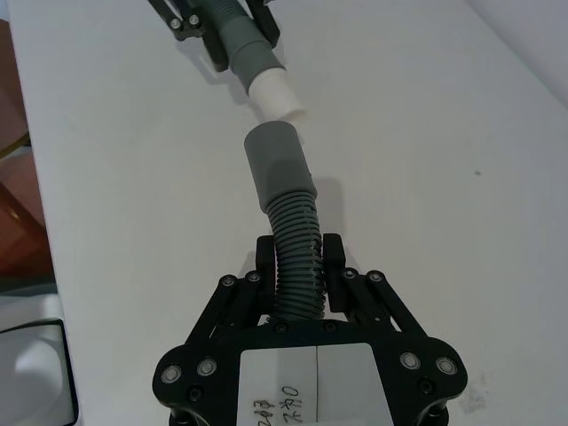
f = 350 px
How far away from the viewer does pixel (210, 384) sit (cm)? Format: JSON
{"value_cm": 10.3}
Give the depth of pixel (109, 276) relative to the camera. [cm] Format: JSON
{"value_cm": 21.2}
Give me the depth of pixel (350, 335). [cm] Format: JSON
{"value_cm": 11.7}
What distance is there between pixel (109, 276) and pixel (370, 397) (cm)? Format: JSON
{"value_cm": 17.4}
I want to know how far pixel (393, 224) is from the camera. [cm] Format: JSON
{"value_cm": 27.9}
